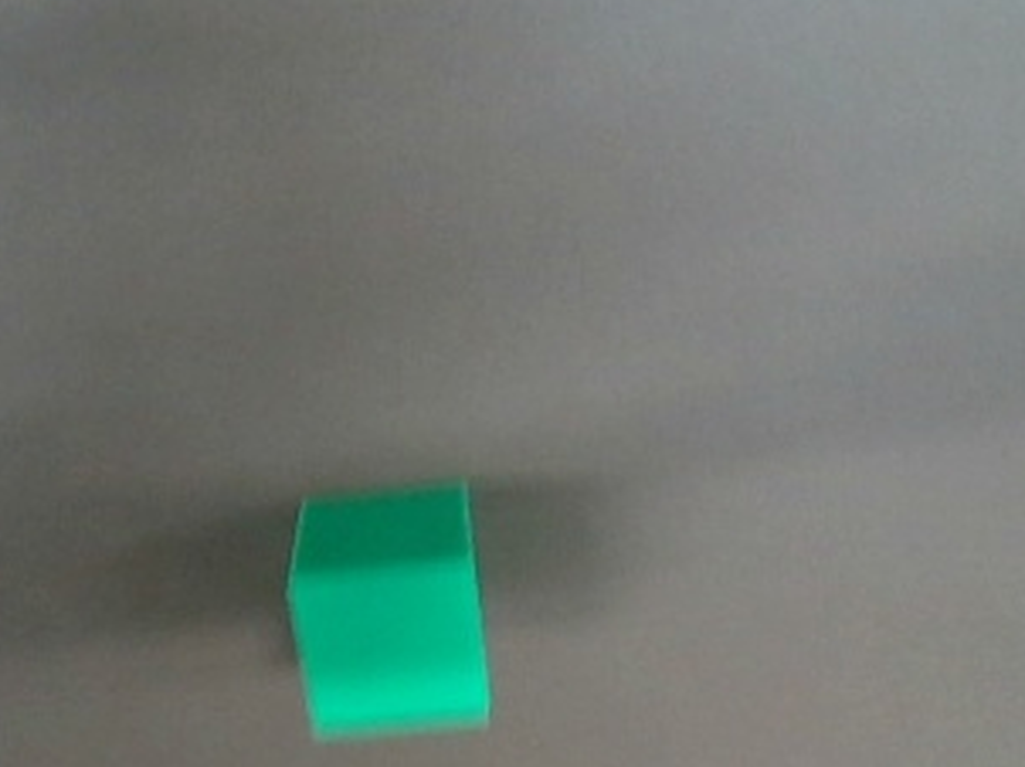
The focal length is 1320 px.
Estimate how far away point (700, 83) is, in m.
0.236
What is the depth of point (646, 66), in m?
0.235
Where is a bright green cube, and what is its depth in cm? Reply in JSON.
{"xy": [385, 565], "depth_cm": 24.0}
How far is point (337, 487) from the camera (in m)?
0.270
